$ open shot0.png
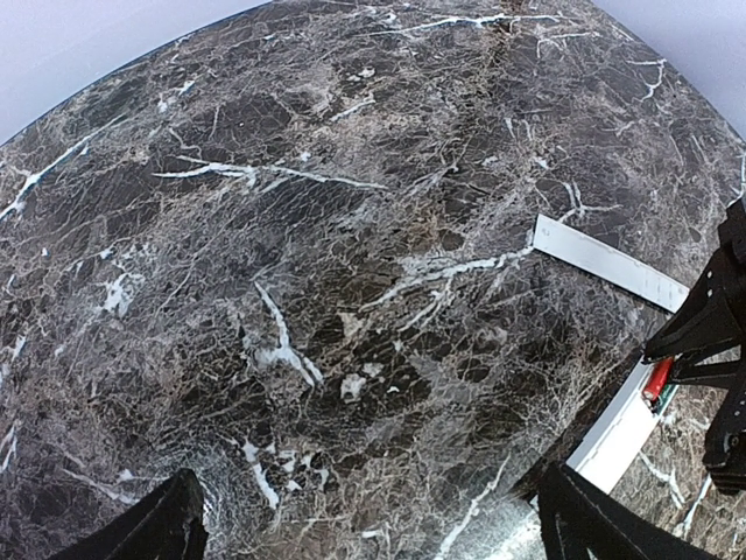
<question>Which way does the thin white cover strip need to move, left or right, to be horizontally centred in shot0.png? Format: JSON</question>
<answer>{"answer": "left"}</answer>
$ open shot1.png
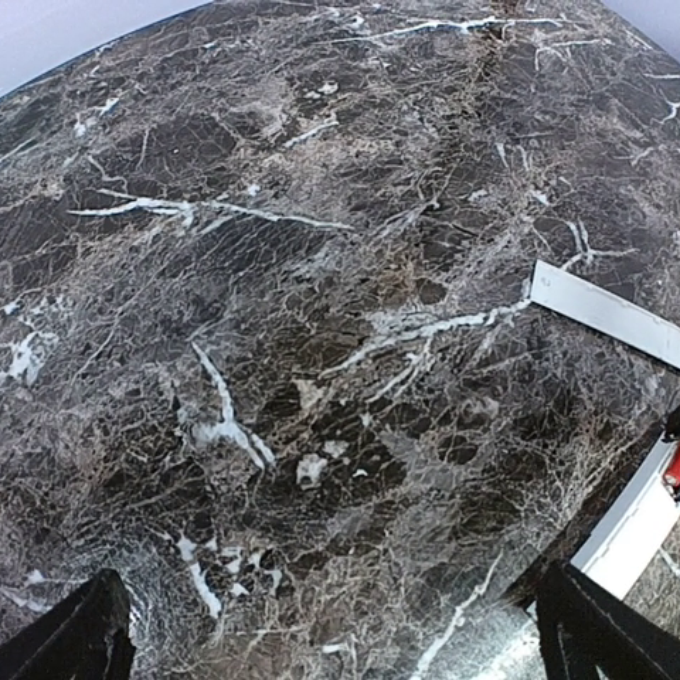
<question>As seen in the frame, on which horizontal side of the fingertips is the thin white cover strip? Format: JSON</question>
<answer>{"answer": "right"}</answer>
